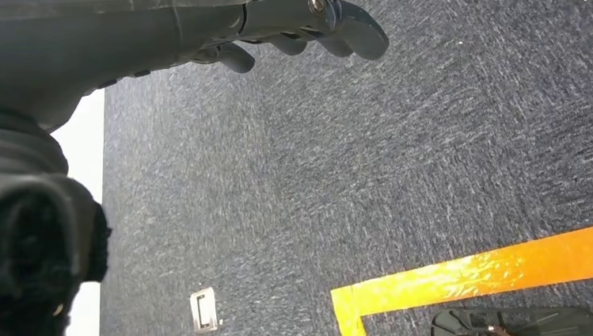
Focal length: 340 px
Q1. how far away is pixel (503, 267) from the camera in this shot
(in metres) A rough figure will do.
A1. 0.47

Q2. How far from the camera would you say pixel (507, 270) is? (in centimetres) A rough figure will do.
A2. 47

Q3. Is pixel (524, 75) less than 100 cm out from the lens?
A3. Yes

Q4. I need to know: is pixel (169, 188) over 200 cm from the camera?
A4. No

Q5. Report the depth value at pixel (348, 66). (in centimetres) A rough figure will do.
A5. 72

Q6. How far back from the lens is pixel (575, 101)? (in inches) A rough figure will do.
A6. 18

